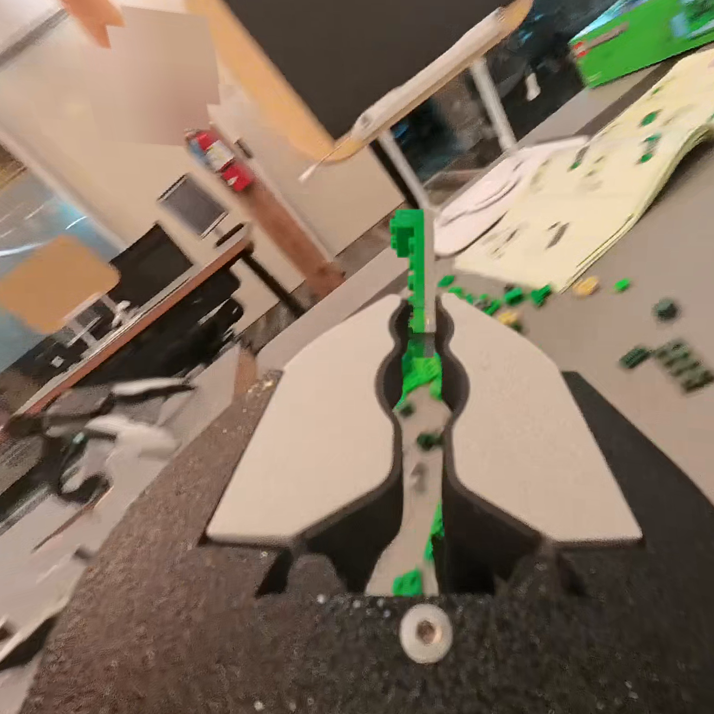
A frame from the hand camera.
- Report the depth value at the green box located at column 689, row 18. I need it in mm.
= 437
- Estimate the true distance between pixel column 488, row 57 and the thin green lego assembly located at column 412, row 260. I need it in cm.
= 392.3
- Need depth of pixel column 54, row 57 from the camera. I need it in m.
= 3.167
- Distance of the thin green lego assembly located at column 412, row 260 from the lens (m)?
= 0.135
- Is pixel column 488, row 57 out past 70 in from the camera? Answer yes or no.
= Yes.
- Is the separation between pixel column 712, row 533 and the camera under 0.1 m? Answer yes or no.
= Yes.
